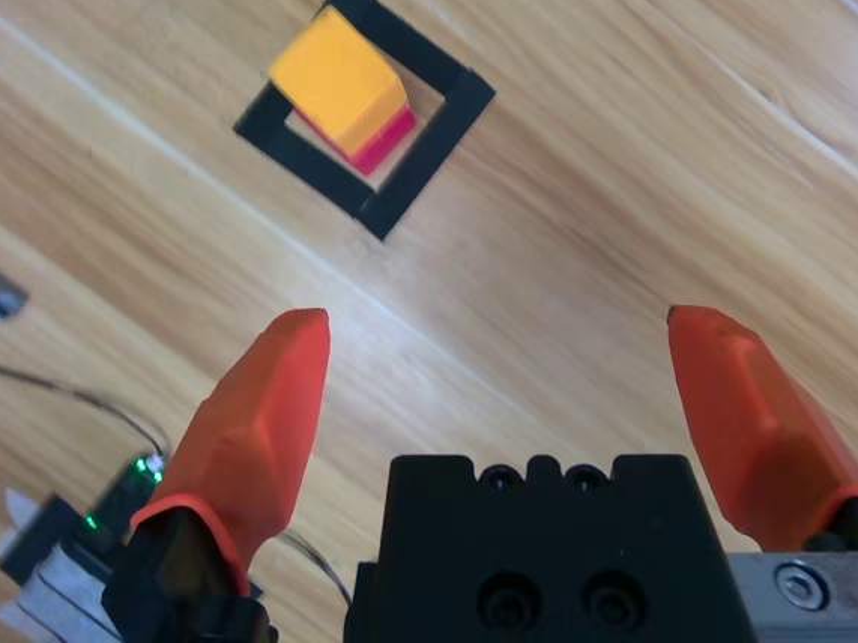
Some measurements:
The distance from the camera to the small matte yellow cube comes out to 0.238 m.
The true width of the small matte yellow cube is 0.051 m.
